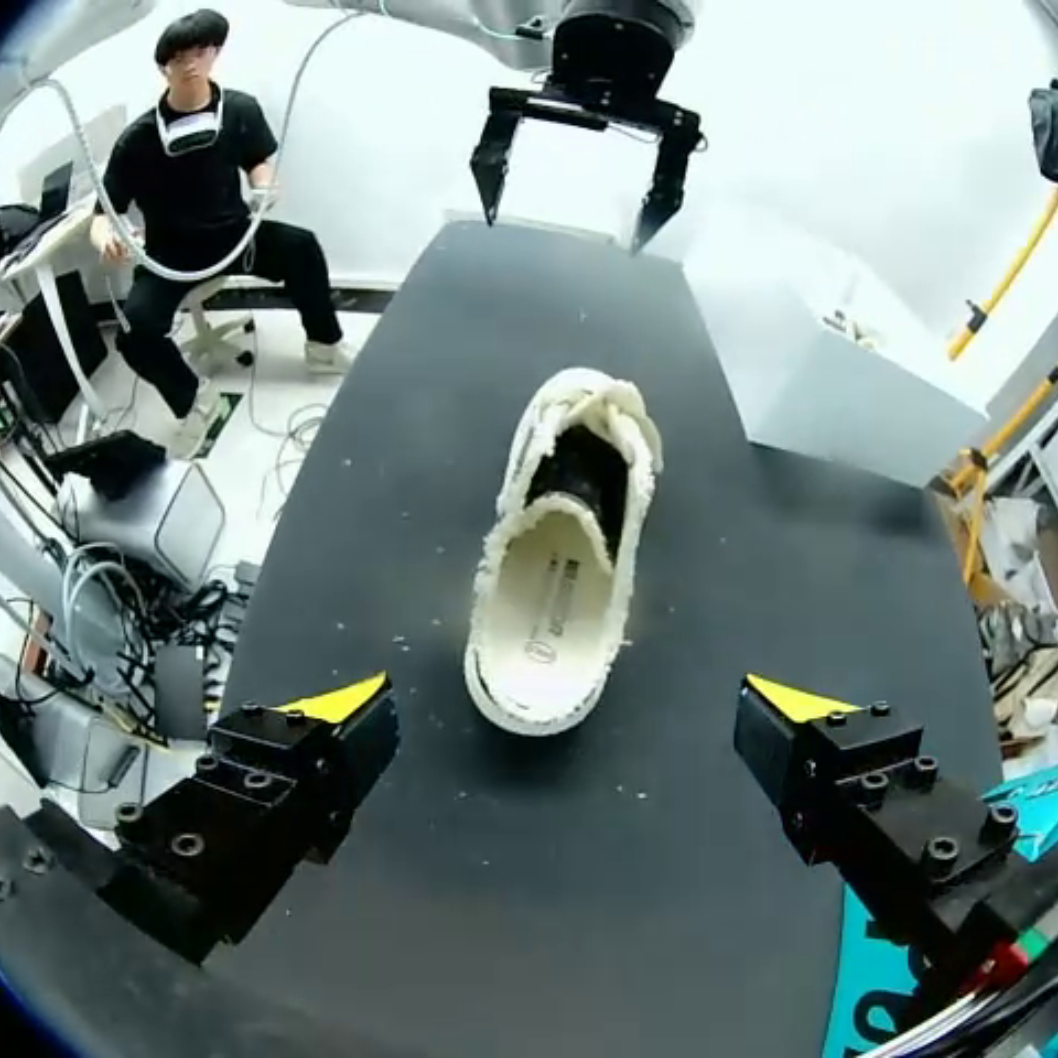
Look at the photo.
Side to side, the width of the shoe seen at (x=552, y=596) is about 2.8 inches.
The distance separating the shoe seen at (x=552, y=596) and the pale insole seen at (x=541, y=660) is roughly 1.5 inches.
